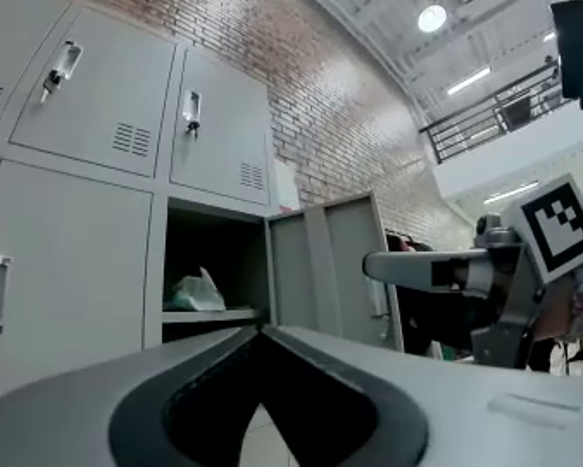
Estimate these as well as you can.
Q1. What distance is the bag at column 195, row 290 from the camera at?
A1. 515 millimeters from the camera.

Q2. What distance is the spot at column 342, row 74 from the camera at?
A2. 2648 millimeters from the camera.

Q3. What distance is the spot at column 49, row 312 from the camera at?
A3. 262 millimeters from the camera.

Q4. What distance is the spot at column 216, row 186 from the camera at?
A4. 533 millimeters from the camera.

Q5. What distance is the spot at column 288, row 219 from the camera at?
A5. 602 millimeters from the camera.

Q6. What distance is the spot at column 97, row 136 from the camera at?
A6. 359 millimeters from the camera.

